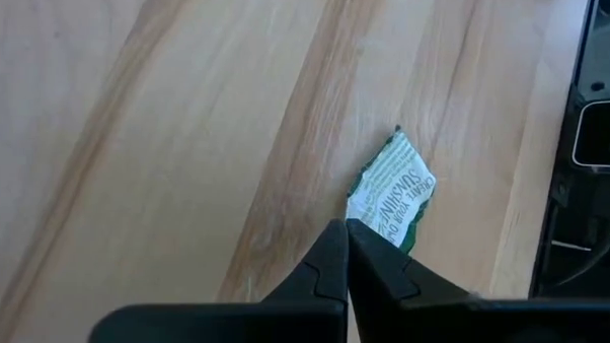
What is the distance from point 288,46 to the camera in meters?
0.101

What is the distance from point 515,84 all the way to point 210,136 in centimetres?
16.1

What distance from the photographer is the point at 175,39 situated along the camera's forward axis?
85 mm

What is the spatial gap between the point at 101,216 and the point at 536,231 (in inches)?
8.25

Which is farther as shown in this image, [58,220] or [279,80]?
[279,80]

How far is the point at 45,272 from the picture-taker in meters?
0.072

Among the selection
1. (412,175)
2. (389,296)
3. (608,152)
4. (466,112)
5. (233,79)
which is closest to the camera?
(389,296)

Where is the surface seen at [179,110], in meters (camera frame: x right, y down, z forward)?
(-0.032, -0.016, 0.085)

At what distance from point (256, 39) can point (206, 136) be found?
0.106 feet

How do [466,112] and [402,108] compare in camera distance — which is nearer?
[402,108]

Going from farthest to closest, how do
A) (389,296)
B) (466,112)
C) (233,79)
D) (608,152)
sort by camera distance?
(608,152) > (466,112) > (233,79) > (389,296)

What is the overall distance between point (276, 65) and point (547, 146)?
17.6 centimetres

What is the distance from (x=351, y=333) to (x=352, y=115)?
77 millimetres

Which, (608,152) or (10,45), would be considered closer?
(10,45)

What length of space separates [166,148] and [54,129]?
0.023 meters

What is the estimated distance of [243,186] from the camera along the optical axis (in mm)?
95

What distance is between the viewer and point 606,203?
176mm

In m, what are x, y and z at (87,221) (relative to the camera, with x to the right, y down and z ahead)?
(-0.050, 0.012, 0.076)

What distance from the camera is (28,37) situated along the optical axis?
0.070 m

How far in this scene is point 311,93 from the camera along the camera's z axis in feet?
0.346

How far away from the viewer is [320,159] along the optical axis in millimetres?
108

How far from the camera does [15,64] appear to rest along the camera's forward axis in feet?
0.227

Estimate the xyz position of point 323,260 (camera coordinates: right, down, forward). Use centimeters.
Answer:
(0.4, 2.0, 7.5)
